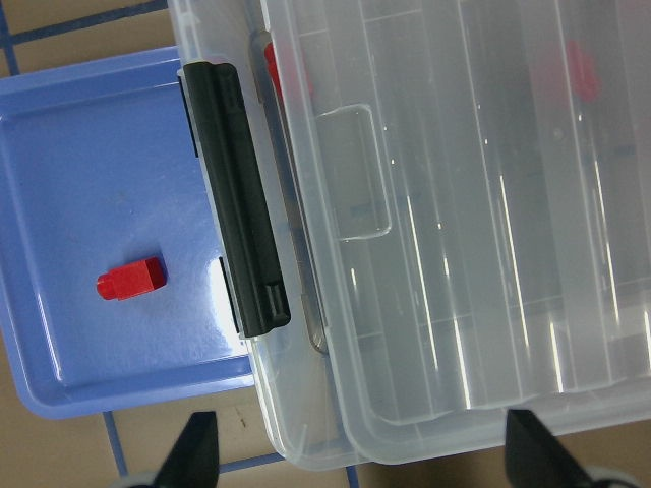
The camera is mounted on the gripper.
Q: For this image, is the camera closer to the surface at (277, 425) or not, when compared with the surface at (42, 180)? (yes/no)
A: yes
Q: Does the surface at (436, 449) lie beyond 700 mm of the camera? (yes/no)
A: no
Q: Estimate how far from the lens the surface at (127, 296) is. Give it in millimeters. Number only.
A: 448
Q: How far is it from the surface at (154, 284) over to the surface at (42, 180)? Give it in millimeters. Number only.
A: 156
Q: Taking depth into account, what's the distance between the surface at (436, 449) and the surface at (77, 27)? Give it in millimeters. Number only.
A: 492
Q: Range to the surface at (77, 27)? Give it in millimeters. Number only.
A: 457
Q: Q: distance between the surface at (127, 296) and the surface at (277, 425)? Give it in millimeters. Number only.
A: 220
